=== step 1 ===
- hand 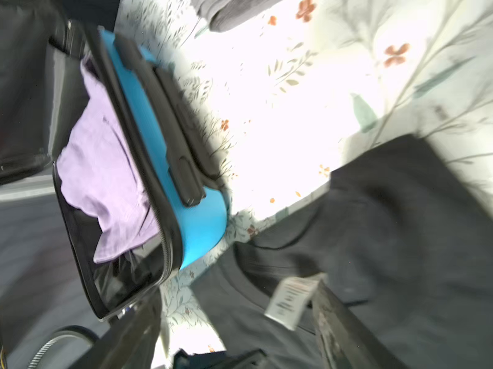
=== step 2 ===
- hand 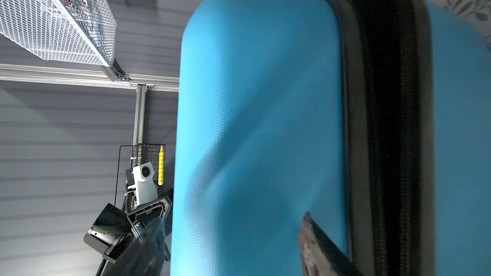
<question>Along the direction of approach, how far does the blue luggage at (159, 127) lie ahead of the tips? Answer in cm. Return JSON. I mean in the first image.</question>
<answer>{"value_cm": 15.8}</answer>
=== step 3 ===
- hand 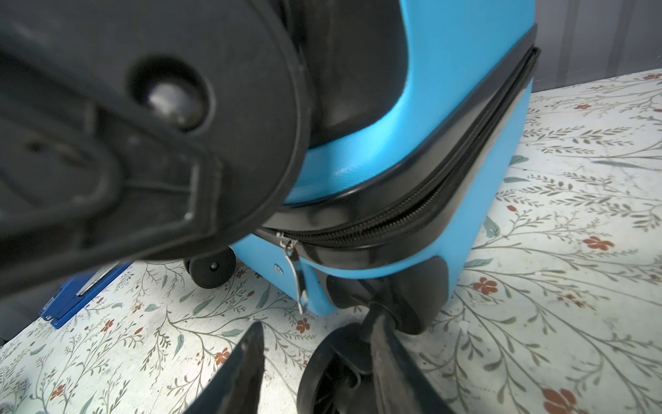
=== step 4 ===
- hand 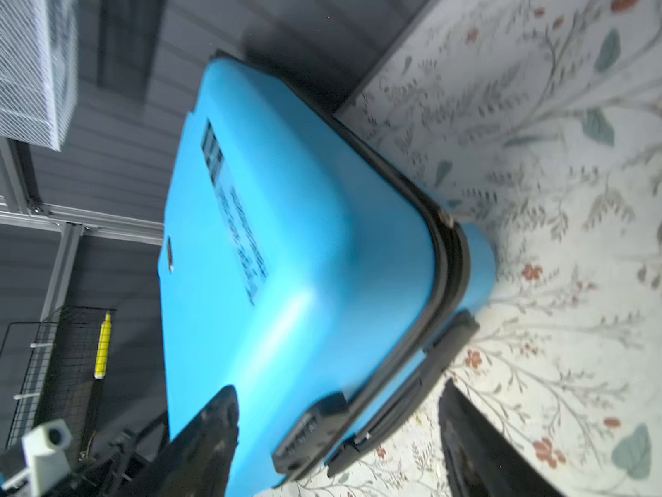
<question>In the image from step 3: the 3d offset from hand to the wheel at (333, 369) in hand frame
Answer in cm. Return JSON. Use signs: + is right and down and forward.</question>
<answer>{"right_cm": 0.9, "down_cm": 5.0, "forward_cm": 1.5}</answer>
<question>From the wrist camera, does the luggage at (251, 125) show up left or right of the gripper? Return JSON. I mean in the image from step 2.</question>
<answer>{"value": "right"}</answer>
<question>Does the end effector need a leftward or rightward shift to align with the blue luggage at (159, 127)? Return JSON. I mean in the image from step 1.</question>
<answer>{"value": "left"}</answer>
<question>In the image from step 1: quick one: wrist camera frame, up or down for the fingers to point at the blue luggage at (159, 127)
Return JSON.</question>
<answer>{"value": "up"}</answer>
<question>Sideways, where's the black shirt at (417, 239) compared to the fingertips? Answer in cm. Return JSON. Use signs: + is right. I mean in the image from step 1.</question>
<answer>{"right_cm": 11.6}</answer>
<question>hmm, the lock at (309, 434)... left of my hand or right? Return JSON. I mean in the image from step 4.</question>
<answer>{"value": "left"}</answer>
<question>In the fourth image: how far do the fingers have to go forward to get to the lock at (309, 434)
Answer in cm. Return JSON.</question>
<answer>{"value_cm": 4.6}</answer>
